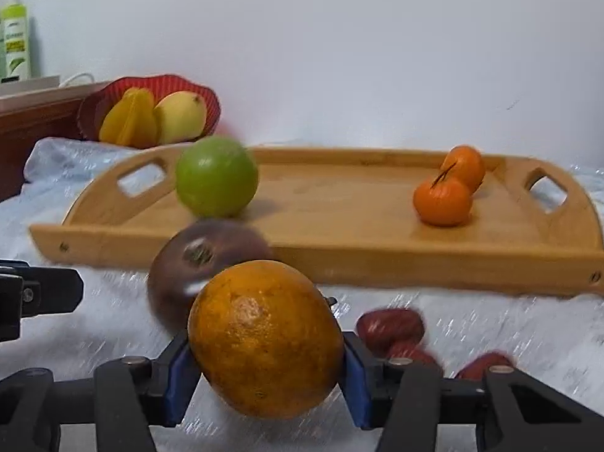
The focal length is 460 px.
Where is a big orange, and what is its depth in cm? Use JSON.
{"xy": [268, 348], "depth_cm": 11.1}
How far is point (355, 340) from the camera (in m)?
0.128
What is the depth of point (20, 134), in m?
0.551
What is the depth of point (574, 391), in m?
0.153
